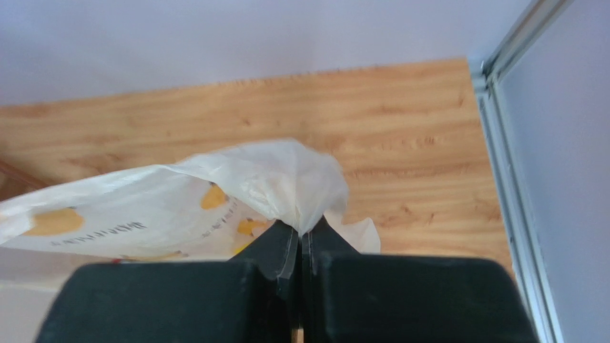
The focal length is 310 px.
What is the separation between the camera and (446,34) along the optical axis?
1.593ft

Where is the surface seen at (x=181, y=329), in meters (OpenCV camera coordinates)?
(-0.012, 0.016, 0.030)

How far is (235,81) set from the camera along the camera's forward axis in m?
0.582

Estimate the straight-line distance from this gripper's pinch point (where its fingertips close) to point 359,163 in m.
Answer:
0.376

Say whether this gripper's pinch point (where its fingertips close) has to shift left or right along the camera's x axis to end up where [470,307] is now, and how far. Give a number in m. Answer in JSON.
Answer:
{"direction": "right", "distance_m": 0.018}

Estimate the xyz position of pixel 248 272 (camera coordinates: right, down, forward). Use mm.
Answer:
(-6, 12, 37)

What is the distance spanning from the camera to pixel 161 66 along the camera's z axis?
1.754 feet

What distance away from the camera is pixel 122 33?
17.91 inches

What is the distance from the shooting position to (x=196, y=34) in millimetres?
463

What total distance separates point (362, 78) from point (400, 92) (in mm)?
72

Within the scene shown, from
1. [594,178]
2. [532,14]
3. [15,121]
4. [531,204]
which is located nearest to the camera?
[594,178]

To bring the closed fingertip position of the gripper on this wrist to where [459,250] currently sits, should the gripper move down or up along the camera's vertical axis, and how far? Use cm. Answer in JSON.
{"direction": "down", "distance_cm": 10.3}

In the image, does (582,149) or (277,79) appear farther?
(277,79)

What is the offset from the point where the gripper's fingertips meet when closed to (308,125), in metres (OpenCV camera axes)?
(0.014, -0.097, 0.391)

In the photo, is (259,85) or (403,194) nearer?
(403,194)

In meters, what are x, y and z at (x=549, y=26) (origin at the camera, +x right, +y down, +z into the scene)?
(0.352, -0.204, 0.430)

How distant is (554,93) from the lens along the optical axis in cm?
43.5

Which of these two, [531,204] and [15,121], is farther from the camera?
[15,121]

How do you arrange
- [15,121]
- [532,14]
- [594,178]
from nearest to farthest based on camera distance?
[594,178]
[532,14]
[15,121]

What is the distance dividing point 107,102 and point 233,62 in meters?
0.281

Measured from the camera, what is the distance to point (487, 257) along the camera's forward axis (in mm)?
451

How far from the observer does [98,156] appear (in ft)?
1.880

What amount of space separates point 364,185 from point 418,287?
1.565 ft

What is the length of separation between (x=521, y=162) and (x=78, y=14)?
717mm

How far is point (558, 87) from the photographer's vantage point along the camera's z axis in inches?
16.69

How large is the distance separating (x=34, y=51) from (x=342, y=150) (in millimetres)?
521

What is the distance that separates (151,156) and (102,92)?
7.13 inches
